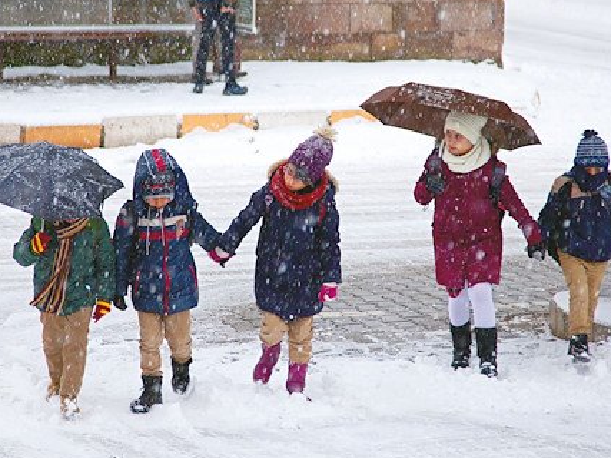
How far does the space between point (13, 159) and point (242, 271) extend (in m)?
8.12

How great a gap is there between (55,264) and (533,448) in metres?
2.35

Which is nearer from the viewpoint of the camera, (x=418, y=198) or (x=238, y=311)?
(x=418, y=198)

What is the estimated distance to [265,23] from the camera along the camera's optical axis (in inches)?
1566

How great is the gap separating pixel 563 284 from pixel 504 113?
5693mm

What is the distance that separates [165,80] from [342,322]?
1921 centimetres

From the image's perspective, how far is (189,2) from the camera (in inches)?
1419

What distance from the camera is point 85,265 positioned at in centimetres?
1479

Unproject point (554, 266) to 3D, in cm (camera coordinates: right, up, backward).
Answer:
(182, -28, -2348)

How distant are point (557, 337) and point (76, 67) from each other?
21084 mm

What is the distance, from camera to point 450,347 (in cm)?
1851

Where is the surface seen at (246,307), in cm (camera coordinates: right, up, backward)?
(-38, -50, -2057)

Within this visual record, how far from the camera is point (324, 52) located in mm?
40271

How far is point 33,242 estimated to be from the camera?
14602mm

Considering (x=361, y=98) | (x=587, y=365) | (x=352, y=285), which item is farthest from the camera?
(x=361, y=98)

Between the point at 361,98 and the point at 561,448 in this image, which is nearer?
the point at 561,448

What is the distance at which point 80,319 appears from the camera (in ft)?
49.0

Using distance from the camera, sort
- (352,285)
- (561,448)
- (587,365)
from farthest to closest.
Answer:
(352,285), (587,365), (561,448)

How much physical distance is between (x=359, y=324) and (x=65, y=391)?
466 centimetres

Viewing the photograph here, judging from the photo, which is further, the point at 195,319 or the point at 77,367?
the point at 195,319

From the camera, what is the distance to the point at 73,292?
1477cm

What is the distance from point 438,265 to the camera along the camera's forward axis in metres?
17.1

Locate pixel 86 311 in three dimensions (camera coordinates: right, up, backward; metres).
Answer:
(-1.02, -0.38, -14.93)
